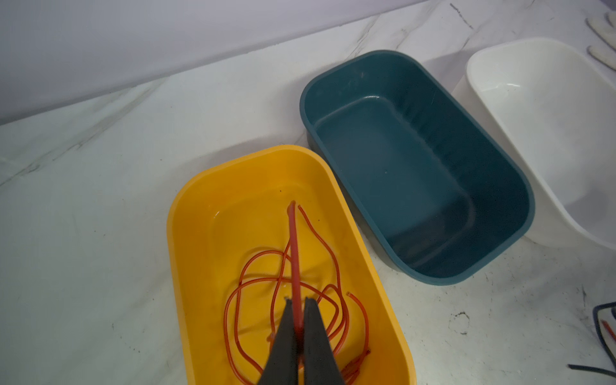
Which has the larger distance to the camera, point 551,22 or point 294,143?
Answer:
point 551,22
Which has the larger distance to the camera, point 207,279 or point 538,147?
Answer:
point 538,147
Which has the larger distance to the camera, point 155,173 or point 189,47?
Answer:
point 189,47
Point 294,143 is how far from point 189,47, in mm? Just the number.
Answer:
241
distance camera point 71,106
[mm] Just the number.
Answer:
326
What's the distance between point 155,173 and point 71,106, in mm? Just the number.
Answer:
185
